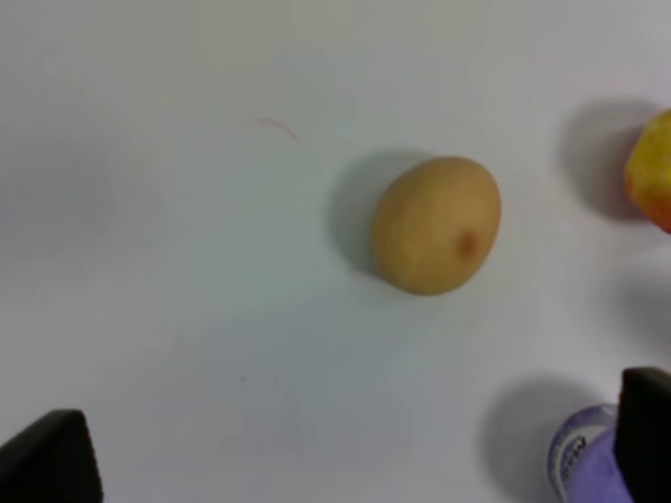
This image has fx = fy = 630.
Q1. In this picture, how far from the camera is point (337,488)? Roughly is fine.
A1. 0.36m

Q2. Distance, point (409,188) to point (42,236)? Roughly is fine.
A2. 0.21m

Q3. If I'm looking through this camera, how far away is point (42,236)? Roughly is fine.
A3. 0.37m

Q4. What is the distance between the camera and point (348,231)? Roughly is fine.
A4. 0.37m

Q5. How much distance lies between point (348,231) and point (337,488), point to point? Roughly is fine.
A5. 0.15m

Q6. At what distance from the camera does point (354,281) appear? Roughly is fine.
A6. 0.36m

